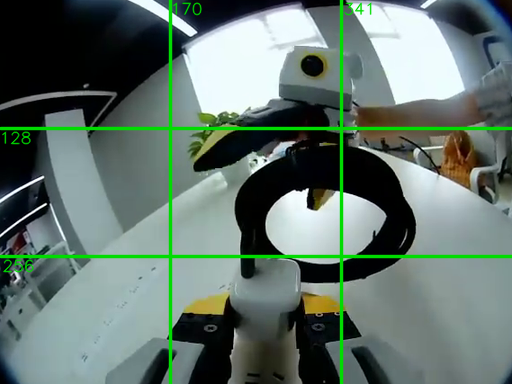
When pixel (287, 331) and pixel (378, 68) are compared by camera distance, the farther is pixel (378, 68).
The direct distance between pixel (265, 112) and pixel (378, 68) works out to 277 cm.
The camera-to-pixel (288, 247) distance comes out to 25 cm.
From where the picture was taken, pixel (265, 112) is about 17 cm away.
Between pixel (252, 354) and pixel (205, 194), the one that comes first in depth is pixel (252, 354).
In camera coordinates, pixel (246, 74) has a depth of 198 cm.
